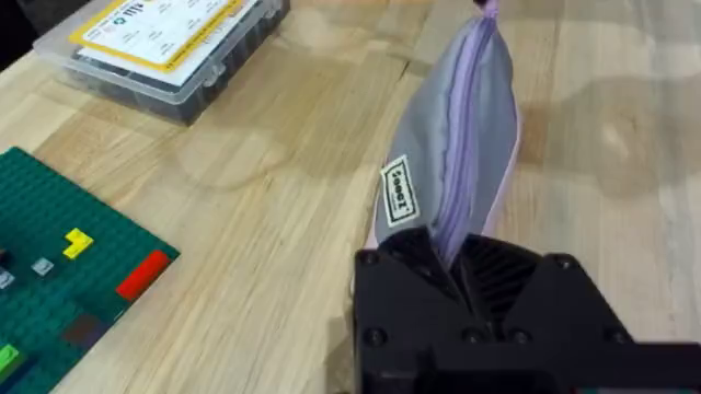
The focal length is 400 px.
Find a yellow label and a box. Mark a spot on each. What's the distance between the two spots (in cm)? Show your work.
Yellow label: at (149, 32), depth ≈ 32.7 cm
Box: at (173, 93), depth ≈ 29.8 cm
Gap across the image ≈ 6.7 cm
Depth gap = 32.7 - 29.8 = 2.9 cm
Total distance = √(gap across the image² + depth gap²) = √(6.7² + 2.9²) = 7.3 cm
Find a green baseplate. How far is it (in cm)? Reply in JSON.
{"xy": [47, 207], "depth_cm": 27.3}
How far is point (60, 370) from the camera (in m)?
0.22
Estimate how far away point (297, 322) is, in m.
0.24
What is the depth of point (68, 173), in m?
0.29
